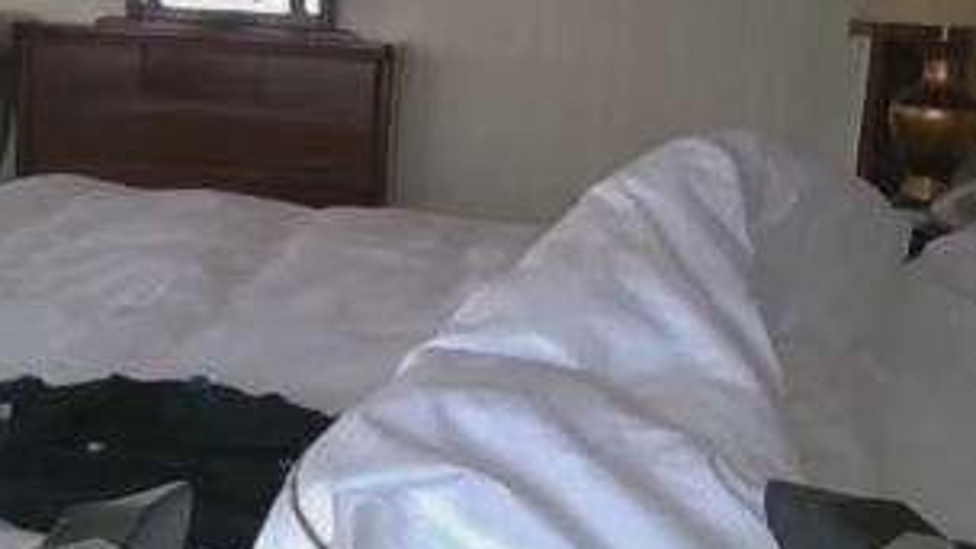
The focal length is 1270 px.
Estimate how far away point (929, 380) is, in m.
1.595
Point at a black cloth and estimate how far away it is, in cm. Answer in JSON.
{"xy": [120, 435], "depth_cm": 104.3}
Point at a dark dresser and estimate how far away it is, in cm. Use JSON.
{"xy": [139, 104], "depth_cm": 384.7}
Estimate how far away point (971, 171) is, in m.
3.130
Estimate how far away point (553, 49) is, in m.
4.246
